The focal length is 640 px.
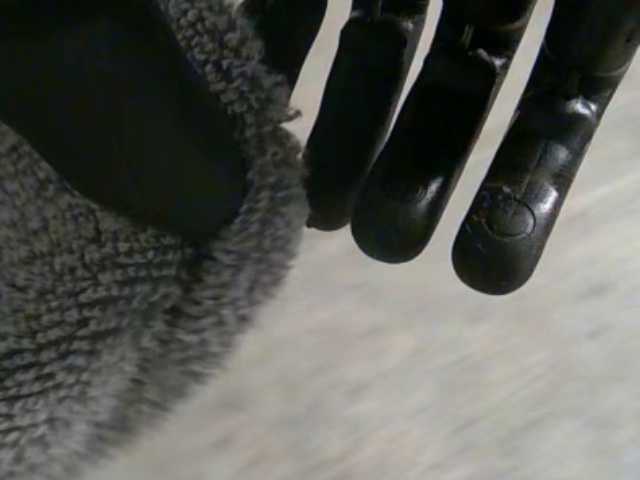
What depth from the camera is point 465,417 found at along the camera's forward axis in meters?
0.593

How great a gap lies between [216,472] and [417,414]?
0.191m

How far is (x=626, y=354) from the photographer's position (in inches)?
24.74

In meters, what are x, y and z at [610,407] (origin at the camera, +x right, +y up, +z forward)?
(0.278, -0.161, 0.608)

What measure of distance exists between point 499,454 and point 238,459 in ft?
0.787

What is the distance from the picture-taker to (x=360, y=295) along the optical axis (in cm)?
62.8

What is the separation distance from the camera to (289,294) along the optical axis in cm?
62.2

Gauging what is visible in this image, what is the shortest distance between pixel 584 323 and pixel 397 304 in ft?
0.614

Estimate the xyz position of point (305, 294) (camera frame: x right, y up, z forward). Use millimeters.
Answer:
(-14, -54, 623)

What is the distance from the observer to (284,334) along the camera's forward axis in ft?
1.992

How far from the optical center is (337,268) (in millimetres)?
636

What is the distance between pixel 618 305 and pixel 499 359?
138 mm

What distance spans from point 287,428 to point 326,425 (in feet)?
0.117

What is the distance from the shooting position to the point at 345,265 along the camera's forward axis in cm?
63.9

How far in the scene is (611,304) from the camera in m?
0.645

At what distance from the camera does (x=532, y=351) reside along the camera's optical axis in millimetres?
622

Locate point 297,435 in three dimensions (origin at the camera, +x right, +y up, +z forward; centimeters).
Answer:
(-2.1, -17.8, 57.1)
